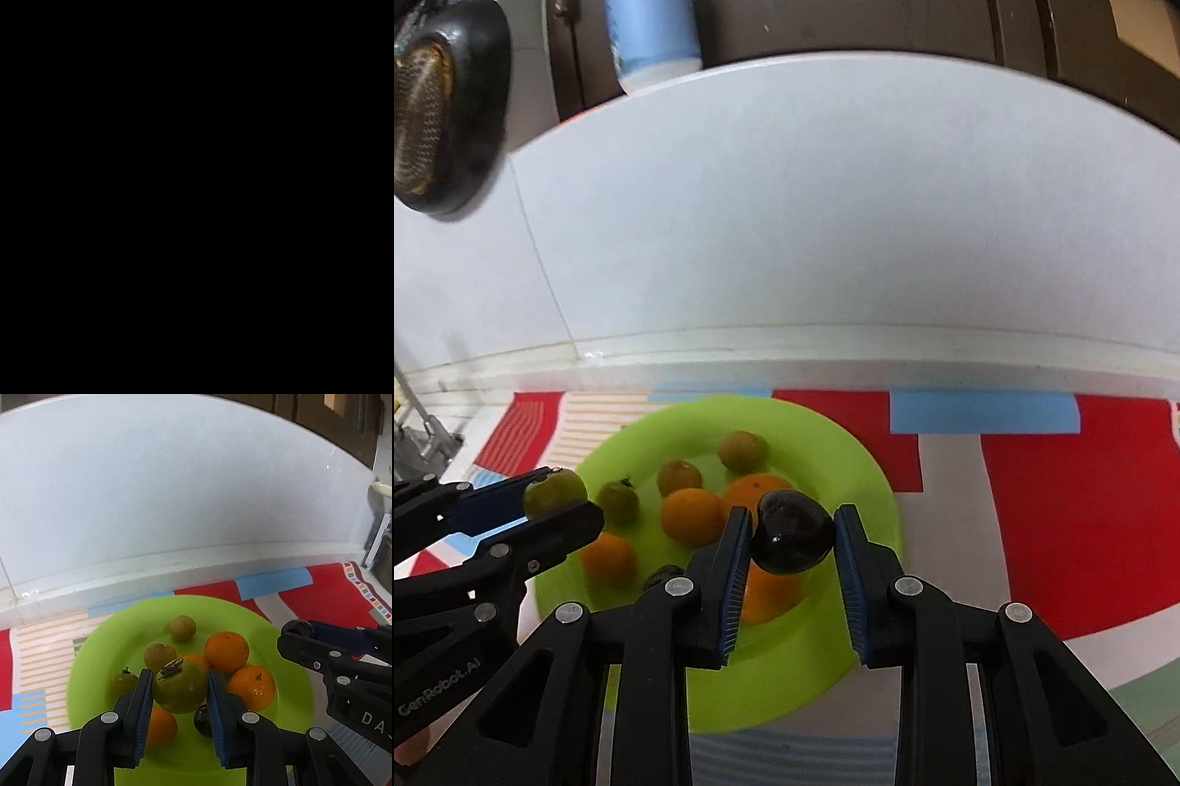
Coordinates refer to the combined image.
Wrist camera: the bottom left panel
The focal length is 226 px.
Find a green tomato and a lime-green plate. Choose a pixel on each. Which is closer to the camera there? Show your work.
Green tomato: at (180, 688), depth ≈ 10.5 cm
Lime-green plate: at (288, 700), depth ≈ 17.7 cm
Comparison: 10.5 < 17.7
Closer: green tomato
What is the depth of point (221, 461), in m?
0.196
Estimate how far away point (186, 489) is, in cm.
20.9
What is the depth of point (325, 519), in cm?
30.9
